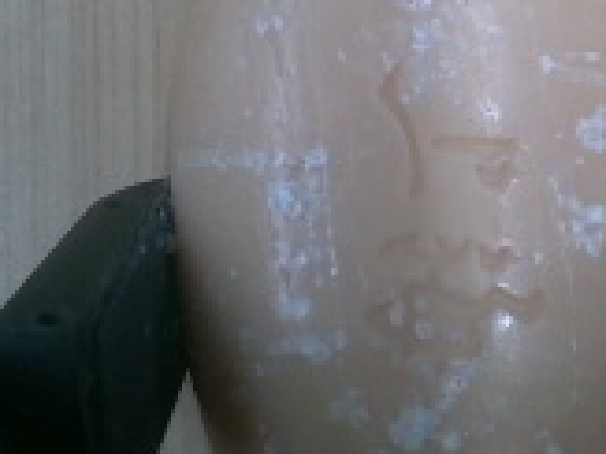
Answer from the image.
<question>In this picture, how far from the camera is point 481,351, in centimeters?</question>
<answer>around 6.9 cm</answer>
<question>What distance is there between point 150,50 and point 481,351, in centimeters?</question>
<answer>around 6.5 cm</answer>
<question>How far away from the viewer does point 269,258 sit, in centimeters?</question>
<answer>around 7.4 cm</answer>
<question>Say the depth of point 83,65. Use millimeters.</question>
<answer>around 111 mm</answer>
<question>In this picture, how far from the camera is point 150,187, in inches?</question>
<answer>around 4.0 in</answer>
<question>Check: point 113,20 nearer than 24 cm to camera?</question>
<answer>yes</answer>
